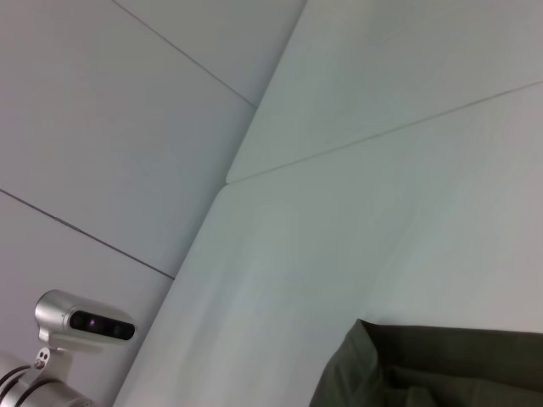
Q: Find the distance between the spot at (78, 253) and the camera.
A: ~35.2 in
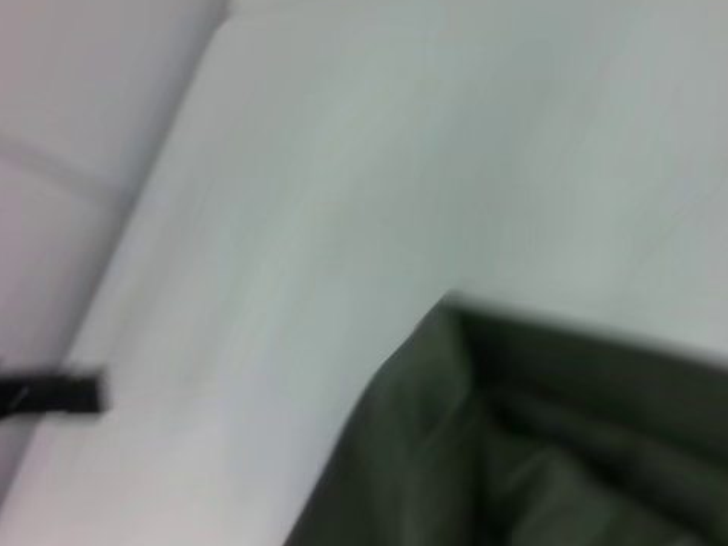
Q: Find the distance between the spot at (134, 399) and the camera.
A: ~28.0 in
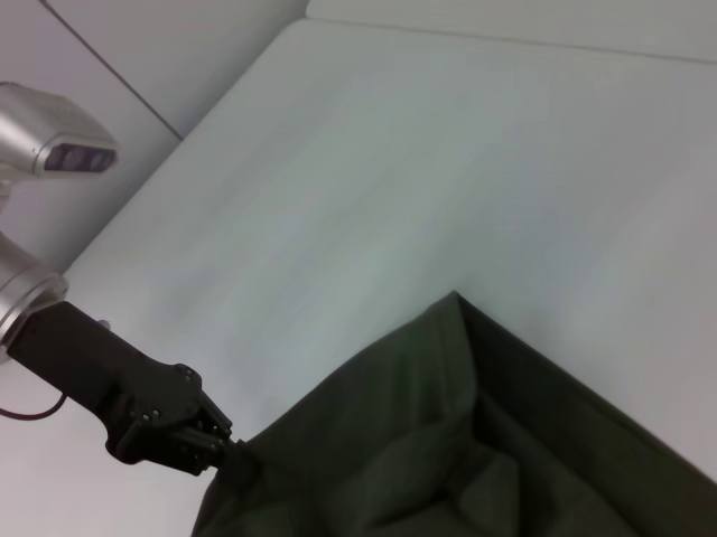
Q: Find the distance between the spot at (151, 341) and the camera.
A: ~24.0 in
